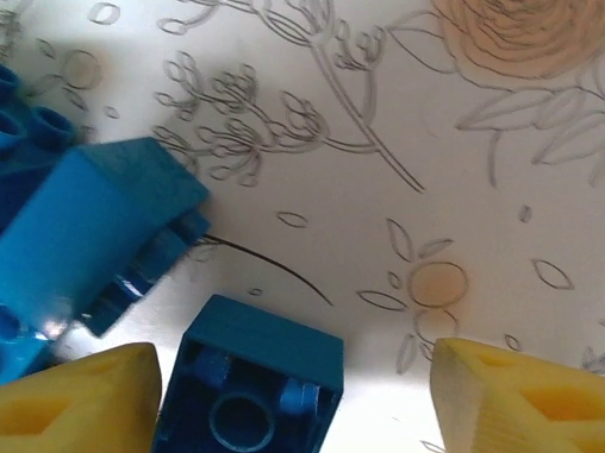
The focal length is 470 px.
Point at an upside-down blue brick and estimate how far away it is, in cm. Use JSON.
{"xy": [253, 392], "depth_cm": 9.0}
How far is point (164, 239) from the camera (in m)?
0.083
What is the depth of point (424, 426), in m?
0.109
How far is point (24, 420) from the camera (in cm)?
7.1
